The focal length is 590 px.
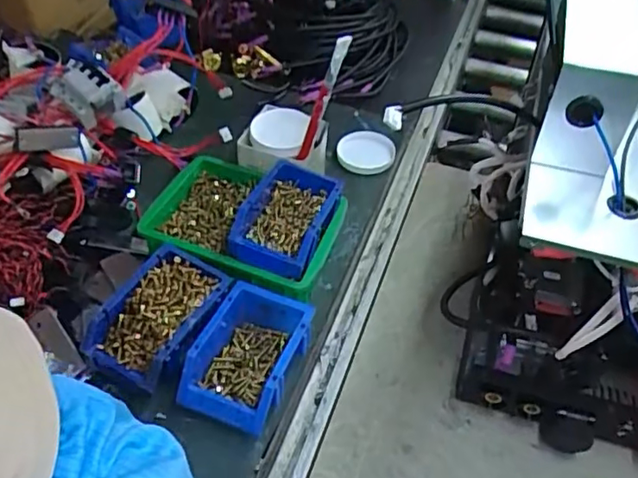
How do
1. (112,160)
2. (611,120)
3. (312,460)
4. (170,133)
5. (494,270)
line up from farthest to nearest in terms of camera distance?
(170,133) → (112,160) → (494,270) → (312,460) → (611,120)

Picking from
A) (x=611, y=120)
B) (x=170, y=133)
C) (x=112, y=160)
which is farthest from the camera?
(x=170, y=133)

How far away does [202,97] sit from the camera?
106.0cm

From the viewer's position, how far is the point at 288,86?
1194mm

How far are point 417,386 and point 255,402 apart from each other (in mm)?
212

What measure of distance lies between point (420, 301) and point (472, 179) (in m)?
0.211

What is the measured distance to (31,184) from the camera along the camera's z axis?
0.864 metres

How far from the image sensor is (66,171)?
0.850 metres

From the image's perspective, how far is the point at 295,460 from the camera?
692 mm

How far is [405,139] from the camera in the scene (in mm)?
1160

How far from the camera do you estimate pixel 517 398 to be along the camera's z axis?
67.9 cm

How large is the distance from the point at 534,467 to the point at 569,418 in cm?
7.9

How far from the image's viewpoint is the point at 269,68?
1.196 metres

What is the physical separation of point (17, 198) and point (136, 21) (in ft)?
1.516

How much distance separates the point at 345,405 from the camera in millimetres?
738

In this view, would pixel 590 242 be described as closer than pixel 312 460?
Yes

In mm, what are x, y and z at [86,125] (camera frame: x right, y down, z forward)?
(-339, -166, 887)

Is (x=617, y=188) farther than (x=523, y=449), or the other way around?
(x=523, y=449)

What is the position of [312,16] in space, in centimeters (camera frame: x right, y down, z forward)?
(-1.2, -48.7, 129.3)

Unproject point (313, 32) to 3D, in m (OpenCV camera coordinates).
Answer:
(-0.011, -0.463, 1.323)

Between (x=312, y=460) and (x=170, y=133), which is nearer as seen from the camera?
(x=312, y=460)

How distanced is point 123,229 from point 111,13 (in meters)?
0.559

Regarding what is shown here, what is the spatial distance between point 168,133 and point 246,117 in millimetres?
135
